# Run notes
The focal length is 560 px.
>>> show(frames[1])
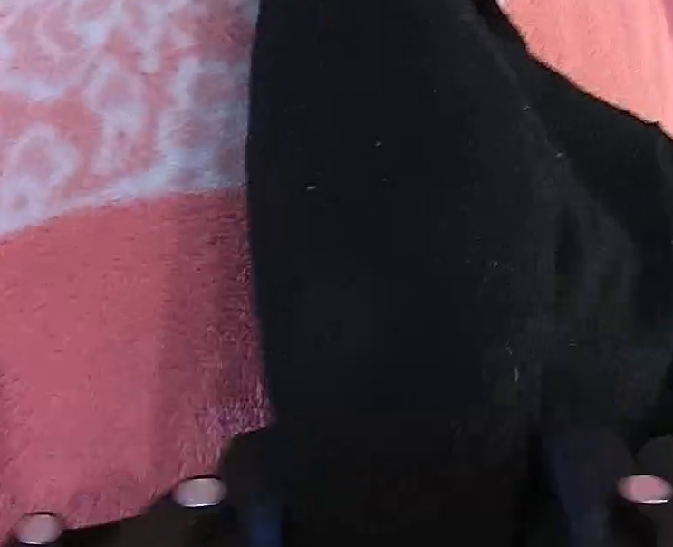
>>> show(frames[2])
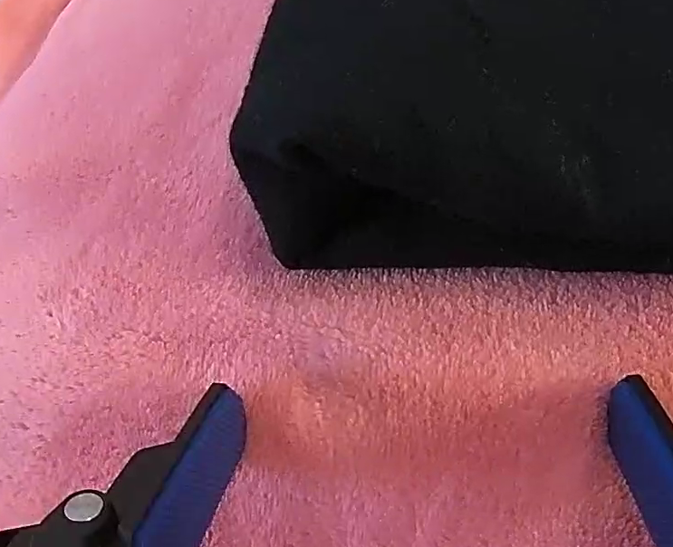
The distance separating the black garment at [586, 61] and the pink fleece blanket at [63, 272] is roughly 157 mm.
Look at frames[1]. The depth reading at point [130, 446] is 111 mm.
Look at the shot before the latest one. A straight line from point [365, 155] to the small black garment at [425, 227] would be 17 mm long.
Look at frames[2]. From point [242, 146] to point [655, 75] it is 92 mm.
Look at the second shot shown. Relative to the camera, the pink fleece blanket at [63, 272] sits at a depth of 161 mm.
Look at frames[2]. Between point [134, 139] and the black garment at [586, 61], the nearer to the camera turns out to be the black garment at [586, 61].
